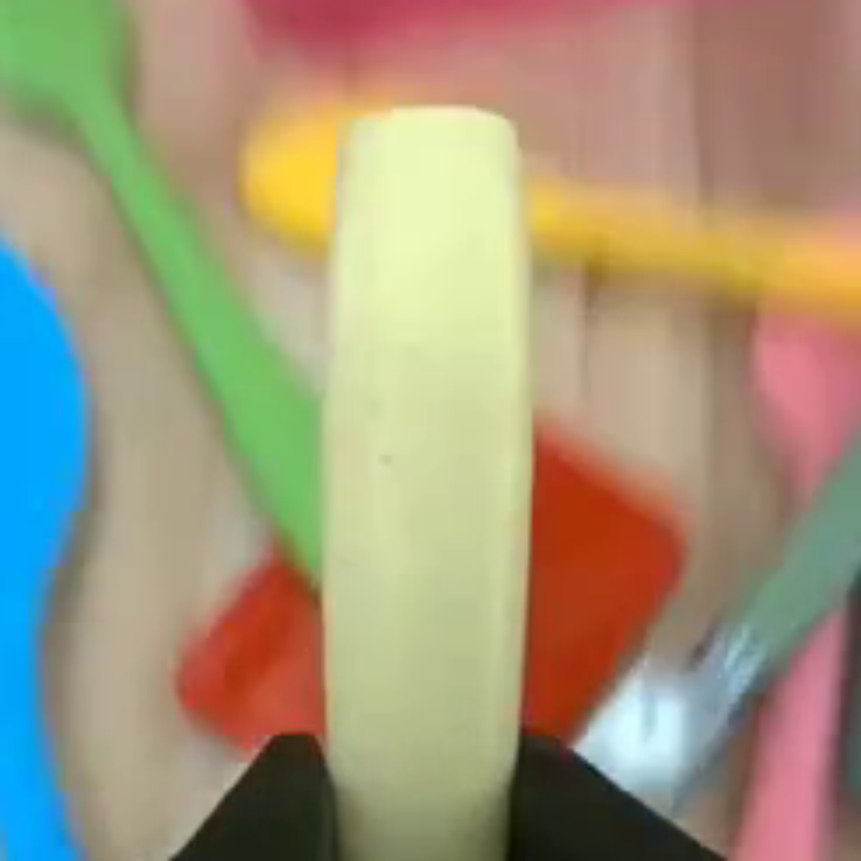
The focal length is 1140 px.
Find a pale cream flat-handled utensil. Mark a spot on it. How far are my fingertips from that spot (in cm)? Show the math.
Where the fingertips would meet: pixel (448, 790), depth ≈ 11.0 cm
Pale cream flat-handled utensil: pixel (428, 481), depth ≈ 9.2 cm
Ahead = object depth - fingertip depth = 9.2 - 11.0 = -1.8 cm
Right of the fingertips ≈ -0.3 cm
Down from the fingertips ≈ -2.8 cm
Straight-line distance = sqrt(ahead^2 + right^2 + down^2) = sqrt((-1.8)^2 + (-0.3)^2 + (-2.8)^2) = 3.3 cm
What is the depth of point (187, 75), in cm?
27.3
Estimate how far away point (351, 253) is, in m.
0.098
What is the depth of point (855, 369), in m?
0.230
